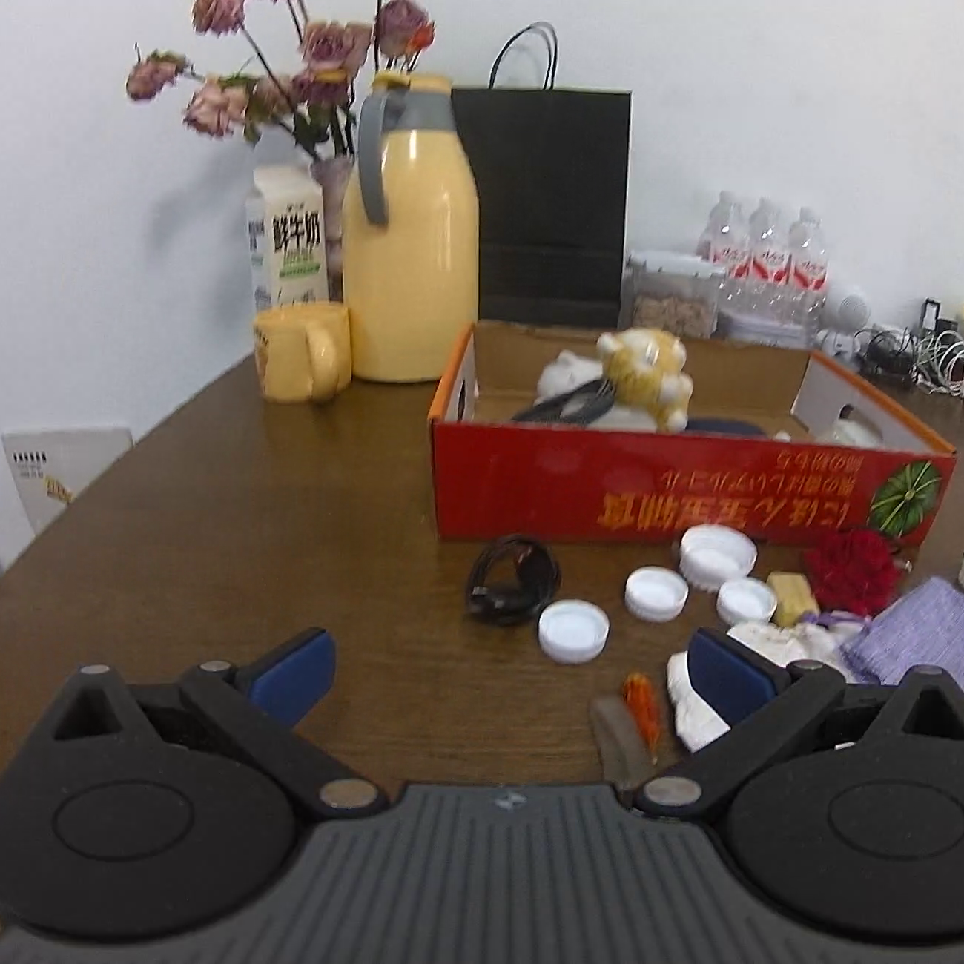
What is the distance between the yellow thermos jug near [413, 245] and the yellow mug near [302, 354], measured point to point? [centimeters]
Approx. 14.2 centimeters.

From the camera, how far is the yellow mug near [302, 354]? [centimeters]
Approx. 45.9 centimeters.

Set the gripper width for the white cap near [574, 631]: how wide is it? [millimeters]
Approx. 31 millimeters.

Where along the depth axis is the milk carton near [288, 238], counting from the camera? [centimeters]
Approx. 52.8 centimeters.

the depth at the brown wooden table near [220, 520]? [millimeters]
Approx. 312 millimeters.

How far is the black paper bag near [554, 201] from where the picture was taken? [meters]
Approx. 0.572 meters.

